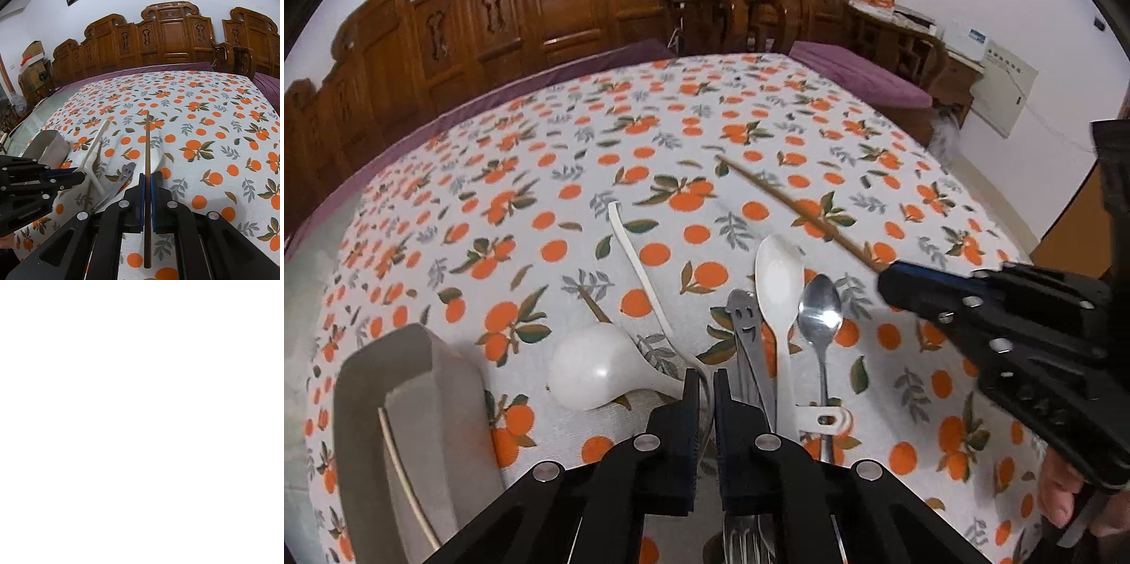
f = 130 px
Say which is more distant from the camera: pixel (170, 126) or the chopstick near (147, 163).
Pixel (170, 126).

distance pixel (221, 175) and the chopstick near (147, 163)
About 11.9 centimetres.

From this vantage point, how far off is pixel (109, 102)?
About 41.6 centimetres.

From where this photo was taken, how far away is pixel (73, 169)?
About 15.9 centimetres.

